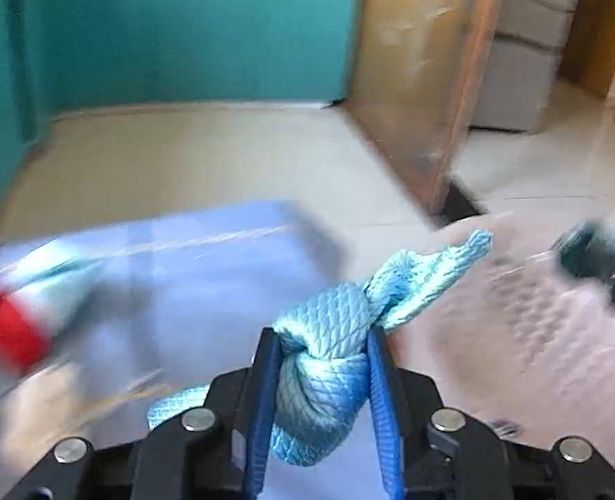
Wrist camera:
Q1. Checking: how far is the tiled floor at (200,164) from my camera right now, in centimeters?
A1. Close to 133 cm.

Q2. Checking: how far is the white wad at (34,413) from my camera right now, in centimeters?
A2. Close to 19 cm.

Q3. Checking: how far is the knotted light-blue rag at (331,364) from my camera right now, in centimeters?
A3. Close to 11 cm.

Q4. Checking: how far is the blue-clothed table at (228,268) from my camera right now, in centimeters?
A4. Close to 36 cm.

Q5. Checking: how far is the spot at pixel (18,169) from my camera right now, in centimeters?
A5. Close to 112 cm.

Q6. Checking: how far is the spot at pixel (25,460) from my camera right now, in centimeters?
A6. Close to 17 cm.

